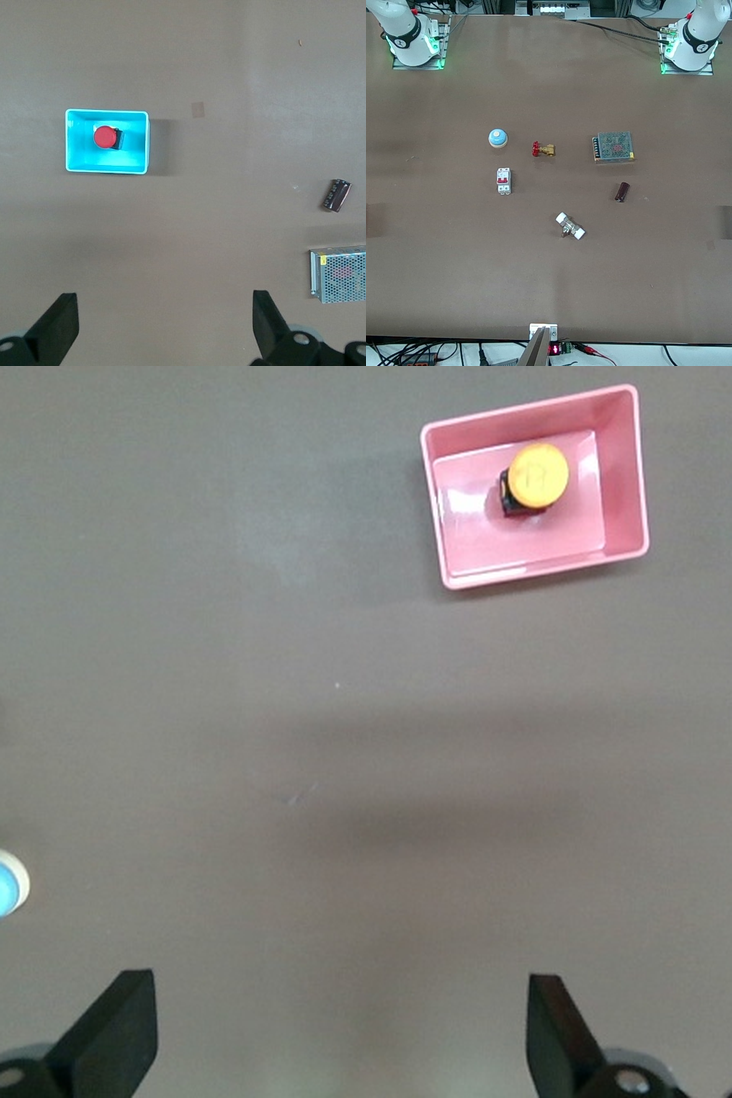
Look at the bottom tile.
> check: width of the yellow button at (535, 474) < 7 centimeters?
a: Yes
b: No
a
